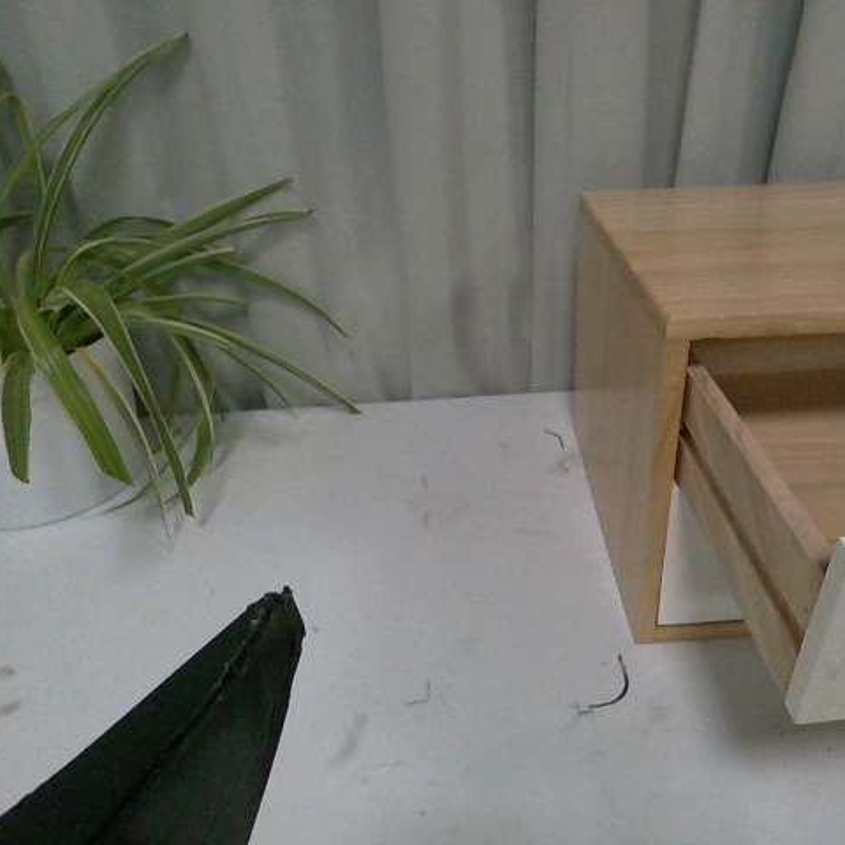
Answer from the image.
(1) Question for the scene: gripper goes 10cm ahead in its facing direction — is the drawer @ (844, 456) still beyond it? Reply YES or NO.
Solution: YES
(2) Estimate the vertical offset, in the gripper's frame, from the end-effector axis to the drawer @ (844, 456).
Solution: down by 12.9cm
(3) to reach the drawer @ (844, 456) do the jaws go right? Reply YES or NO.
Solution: YES
